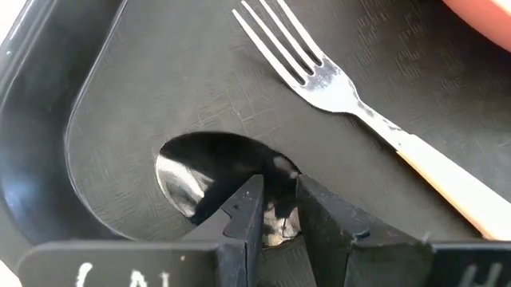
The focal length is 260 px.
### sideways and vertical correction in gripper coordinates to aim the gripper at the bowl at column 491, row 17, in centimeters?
right by 8 cm; up by 7 cm

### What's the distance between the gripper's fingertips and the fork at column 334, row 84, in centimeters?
~6 cm

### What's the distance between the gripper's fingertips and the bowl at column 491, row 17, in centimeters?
~11 cm

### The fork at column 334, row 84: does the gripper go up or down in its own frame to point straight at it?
up

